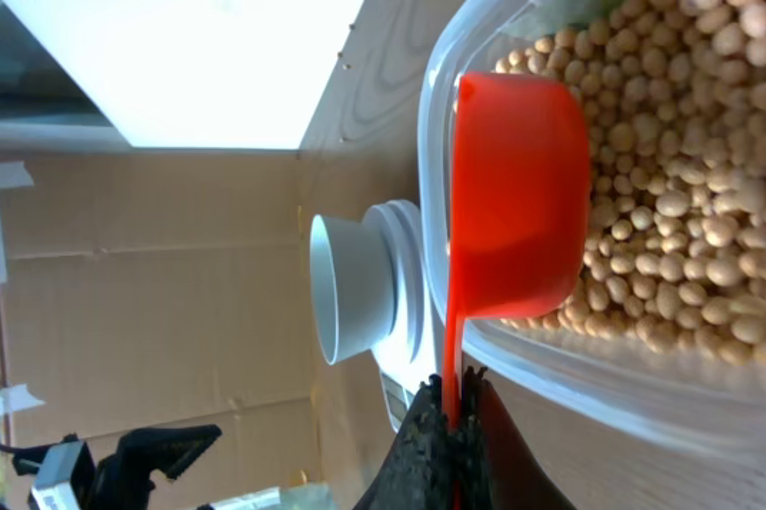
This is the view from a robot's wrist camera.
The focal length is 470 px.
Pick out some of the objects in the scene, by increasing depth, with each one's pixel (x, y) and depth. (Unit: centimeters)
round beige bead: [722, 230]; 9.9 cm
round beige bead: [723, 272]; 10.0 cm
round beige bead: [695, 267]; 10.6 cm
round beige bead: [670, 266]; 11.0 cm
round beige bead: [668, 302]; 11.1 cm
round beige bead: [616, 287]; 12.5 cm
round beige bead: [578, 310]; 13.5 cm
round beige bead: [566, 37]; 13.6 cm
white cup: [353, 297]; 32.4 cm

